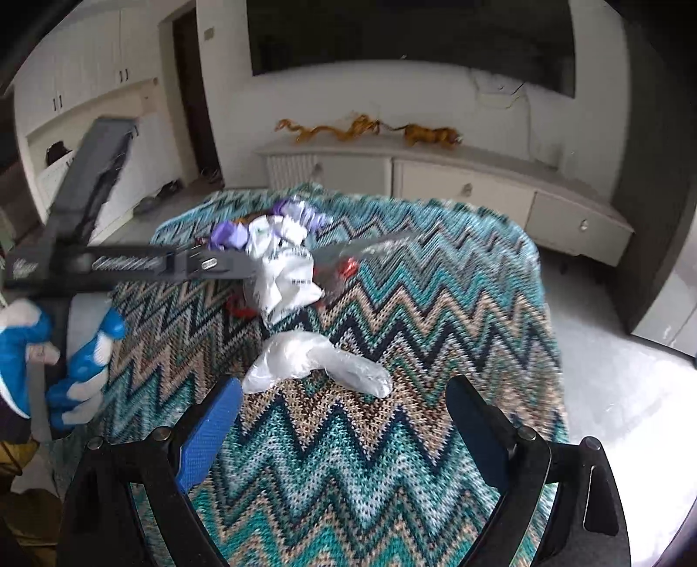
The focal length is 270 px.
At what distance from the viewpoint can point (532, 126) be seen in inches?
31.29

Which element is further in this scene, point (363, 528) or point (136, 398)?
point (136, 398)

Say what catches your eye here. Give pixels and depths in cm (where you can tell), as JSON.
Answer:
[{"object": "zigzag teal cloth", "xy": [370, 480], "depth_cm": 14.1}, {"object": "crumpled clear bag", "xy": [314, 362]}, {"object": "pale low cabinet", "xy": [458, 183], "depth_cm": 91.9}]

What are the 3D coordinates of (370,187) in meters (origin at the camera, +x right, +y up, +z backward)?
(0.114, 0.495, -1.064)

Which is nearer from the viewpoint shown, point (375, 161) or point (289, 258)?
point (289, 258)

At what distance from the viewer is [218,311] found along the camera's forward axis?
25.3 cm

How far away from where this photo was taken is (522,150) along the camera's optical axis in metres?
0.905

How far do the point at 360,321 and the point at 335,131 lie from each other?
1190 mm

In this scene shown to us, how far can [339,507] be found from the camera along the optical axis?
12.9cm

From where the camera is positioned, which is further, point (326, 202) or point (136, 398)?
point (326, 202)

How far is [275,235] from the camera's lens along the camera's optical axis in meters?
0.250

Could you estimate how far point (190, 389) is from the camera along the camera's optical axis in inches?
7.50

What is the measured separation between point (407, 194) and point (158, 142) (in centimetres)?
247.4

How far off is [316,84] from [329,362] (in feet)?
4.575

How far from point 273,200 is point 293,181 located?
2.788 feet

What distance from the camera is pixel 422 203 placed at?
37.4 cm

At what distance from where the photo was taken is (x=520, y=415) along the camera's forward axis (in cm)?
15.6

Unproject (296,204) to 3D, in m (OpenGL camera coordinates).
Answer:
(-0.059, 0.126, -0.319)
